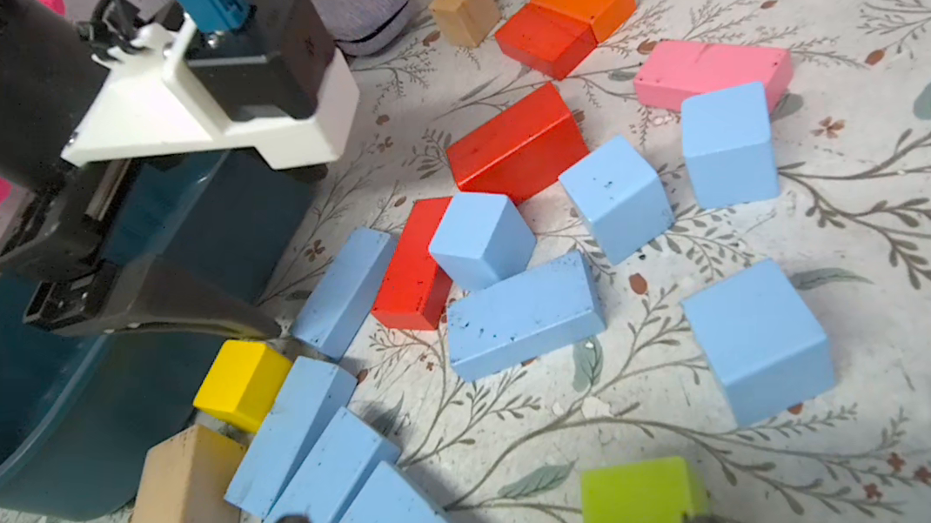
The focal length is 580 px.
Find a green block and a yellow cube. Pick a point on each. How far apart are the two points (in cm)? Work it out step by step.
Green block: at (639, 497), depth ≈ 15.4 cm
Yellow cube: at (251, 370), depth ≈ 25.4 cm
Offset across the image ≈ 14.5 cm
Depth offset = 25.4 - 15.4 = 10.0 cm
Straight-line distance = √(offset across the image² + depth offset²) = √(14.5² + 10.0²) = 17.6 cm
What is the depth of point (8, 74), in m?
0.19
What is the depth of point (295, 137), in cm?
19.4
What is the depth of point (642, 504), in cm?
15.3
